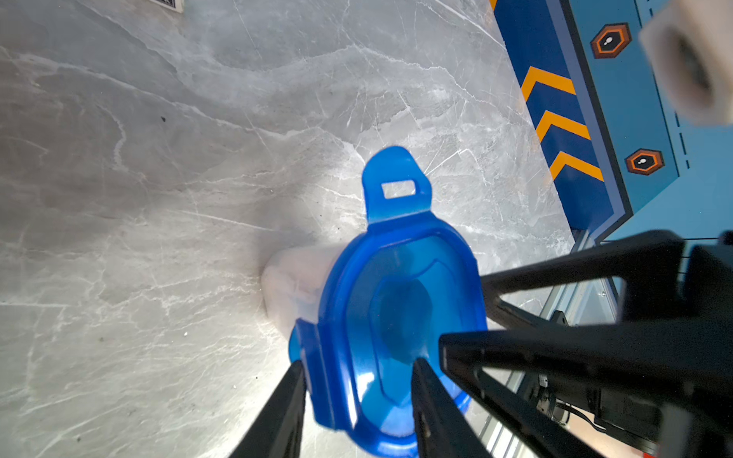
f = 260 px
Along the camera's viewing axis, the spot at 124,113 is 0.169 meters out.
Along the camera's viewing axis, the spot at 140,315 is 0.167 meters out.
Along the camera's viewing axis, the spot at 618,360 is 0.066 meters out.
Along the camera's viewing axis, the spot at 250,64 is 0.215 meters out.
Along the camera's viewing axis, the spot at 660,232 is 0.108 meters out.
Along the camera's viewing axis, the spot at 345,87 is 0.263 meters out.
